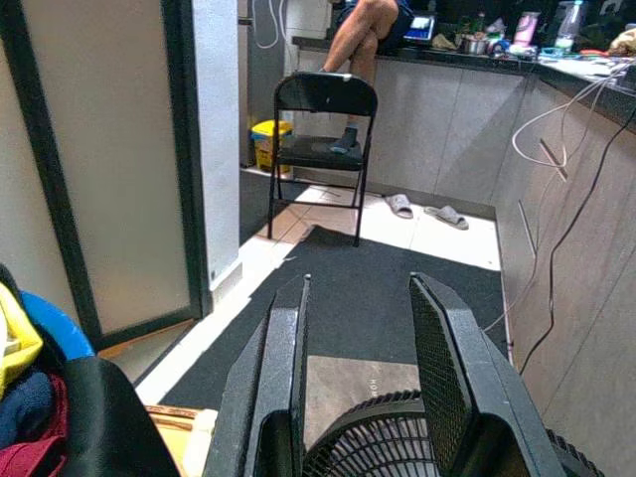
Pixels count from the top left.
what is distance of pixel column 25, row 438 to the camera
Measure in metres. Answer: 0.222 m
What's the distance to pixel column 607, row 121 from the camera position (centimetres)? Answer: 85.2 cm
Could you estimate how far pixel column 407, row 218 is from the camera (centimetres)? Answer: 191.8 cm
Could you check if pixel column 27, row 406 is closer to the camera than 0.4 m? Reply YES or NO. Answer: YES
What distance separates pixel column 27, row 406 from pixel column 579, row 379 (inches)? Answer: 32.0 in
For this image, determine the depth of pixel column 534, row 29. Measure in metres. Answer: 1.879 m
